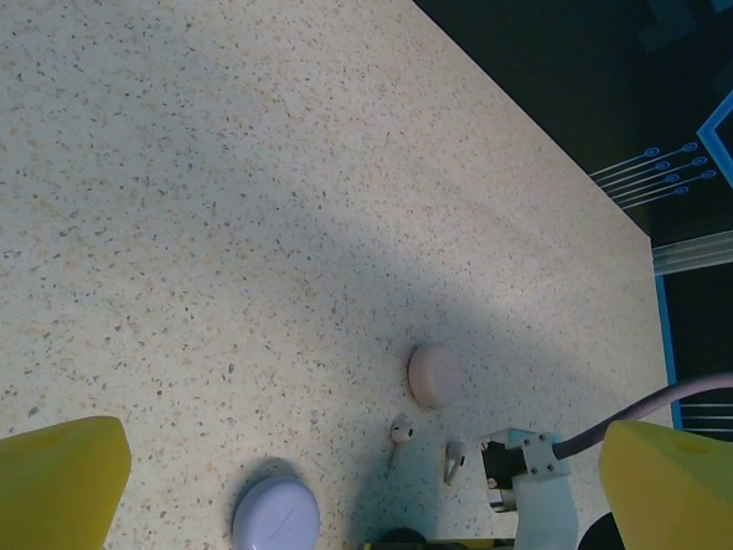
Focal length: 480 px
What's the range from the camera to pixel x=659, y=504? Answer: 0.076 metres
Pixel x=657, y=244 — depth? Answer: 0.856 metres
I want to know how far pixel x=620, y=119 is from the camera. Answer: 0.604 metres
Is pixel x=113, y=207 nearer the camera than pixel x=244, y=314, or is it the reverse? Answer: Pixel x=113, y=207
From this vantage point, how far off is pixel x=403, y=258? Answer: 0.392 metres
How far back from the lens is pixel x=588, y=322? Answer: 0.600 metres
